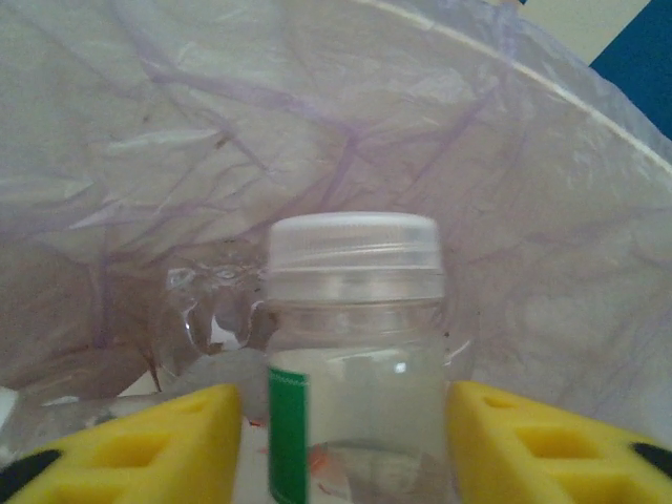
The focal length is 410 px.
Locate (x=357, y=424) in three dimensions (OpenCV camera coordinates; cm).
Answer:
(0.4, 3.3, 7.9)

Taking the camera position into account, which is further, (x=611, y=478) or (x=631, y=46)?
(x=631, y=46)

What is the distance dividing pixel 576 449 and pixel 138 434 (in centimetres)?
7.4

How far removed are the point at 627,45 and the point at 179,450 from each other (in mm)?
536

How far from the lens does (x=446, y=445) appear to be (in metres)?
0.091

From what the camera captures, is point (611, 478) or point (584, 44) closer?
point (611, 478)

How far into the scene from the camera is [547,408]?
75 millimetres

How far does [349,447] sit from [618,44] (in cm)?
51.6

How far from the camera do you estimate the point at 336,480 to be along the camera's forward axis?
79mm

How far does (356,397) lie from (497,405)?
0.027m

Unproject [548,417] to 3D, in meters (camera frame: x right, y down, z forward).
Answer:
(0.037, 0.029, 0.072)

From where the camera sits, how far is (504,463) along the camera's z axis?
6.2cm

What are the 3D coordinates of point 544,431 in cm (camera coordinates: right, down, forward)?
(3.6, 3.1, 7.0)

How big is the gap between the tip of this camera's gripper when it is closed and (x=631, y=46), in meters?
0.502

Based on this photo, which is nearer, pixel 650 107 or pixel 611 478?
pixel 611 478

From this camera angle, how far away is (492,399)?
81mm

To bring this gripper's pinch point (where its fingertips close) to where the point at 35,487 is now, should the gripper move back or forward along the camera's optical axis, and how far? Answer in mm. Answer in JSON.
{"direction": "back", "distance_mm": 39}

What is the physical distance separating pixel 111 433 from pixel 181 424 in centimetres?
1.1

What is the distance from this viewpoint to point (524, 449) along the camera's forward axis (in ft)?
0.205

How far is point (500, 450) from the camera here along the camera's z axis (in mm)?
64

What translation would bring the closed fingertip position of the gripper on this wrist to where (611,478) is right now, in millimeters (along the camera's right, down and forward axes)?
(37, -3, -36)

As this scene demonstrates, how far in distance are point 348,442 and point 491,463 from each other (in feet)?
0.086

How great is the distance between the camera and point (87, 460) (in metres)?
0.062

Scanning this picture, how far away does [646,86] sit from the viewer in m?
0.417
